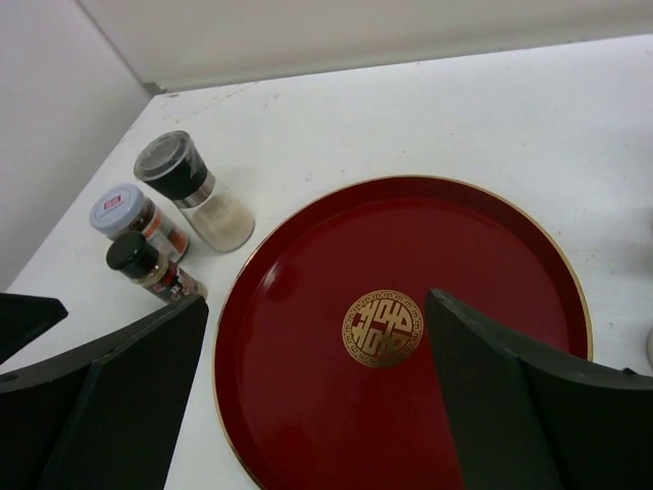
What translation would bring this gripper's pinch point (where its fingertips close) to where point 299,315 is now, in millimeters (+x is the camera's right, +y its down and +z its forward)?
(-22, 44, 228)

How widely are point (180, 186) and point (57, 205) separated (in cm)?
45.6

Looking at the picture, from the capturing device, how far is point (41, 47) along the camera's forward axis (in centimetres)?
64.5

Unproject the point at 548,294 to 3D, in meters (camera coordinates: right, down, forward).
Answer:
(0.171, 0.036, 0.310)

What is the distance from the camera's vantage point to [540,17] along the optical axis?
470mm

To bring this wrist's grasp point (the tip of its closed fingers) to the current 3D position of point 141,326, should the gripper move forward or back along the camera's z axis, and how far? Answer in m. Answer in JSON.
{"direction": "back", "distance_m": 0.041}

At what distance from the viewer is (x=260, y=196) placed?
49.4 cm

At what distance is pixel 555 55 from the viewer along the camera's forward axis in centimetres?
45.5

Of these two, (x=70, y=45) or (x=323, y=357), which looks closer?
(x=323, y=357)

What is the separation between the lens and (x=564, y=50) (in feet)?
1.492

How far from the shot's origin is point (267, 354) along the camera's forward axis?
14.43 inches

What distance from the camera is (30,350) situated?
0.484 m

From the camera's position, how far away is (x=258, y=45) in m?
0.641

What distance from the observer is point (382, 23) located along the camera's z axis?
0.542 m

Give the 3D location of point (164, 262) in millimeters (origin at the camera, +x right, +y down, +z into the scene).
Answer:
(-156, 14, 382)

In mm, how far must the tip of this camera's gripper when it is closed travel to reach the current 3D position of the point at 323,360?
210

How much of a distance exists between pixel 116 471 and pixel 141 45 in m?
0.818

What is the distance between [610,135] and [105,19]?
2.607ft

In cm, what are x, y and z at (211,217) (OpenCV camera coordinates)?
(-12.2, -3.2, 42.1)

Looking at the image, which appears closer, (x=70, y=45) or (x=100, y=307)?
(x=100, y=307)

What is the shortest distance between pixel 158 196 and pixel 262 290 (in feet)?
0.878

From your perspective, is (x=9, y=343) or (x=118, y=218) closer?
(x=9, y=343)

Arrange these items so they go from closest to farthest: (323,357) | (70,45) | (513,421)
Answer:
(513,421) < (323,357) < (70,45)

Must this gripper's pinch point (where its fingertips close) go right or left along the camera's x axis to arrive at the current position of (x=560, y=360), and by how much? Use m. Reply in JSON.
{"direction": "right", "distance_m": 0.052}

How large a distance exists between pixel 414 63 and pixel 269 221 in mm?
292

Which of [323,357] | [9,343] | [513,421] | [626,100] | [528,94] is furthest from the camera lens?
[528,94]

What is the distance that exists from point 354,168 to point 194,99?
392 millimetres
